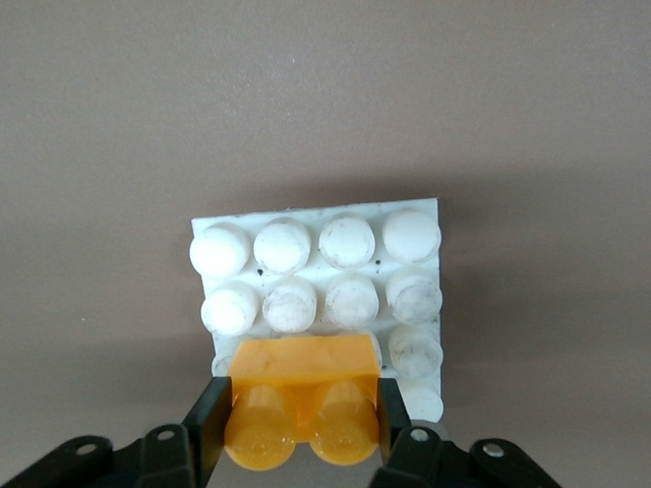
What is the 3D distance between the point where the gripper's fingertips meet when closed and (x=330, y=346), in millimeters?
26

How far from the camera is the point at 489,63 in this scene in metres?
0.191

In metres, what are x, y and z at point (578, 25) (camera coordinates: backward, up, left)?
(-0.186, 0.106, -0.119)

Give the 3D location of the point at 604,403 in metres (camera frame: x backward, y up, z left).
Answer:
(-0.238, -0.094, -0.168)

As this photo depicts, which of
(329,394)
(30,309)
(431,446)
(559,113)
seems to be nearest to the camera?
(431,446)

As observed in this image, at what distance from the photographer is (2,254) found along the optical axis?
8.60 inches

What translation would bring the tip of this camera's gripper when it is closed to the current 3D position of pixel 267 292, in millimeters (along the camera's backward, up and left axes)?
(-49, 39, 23)

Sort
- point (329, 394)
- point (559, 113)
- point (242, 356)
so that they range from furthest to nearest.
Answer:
1. point (559, 113)
2. point (242, 356)
3. point (329, 394)

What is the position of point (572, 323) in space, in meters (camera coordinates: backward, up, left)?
(-0.225, -0.043, -0.140)

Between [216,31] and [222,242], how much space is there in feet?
0.335

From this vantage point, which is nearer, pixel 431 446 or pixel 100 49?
pixel 431 446

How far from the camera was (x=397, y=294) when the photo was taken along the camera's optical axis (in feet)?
0.651

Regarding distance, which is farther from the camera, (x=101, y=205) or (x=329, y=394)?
(x=101, y=205)

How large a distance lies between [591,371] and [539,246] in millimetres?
88

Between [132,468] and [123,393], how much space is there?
0.519ft

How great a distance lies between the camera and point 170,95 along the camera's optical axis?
0.644 feet

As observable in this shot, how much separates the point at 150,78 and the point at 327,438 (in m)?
0.184

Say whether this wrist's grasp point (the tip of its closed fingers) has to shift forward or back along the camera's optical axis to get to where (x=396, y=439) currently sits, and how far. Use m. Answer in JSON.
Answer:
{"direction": "back", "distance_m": 0.047}

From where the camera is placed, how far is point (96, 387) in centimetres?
24.0

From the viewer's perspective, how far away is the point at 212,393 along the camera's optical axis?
0.463ft

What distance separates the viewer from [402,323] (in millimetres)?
212

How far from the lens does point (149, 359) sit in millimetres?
235

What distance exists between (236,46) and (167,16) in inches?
1.38

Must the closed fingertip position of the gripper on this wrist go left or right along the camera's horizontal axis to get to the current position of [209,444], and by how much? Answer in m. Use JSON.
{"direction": "left", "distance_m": 0.029}

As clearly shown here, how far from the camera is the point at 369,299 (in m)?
0.199

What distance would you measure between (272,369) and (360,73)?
144 mm
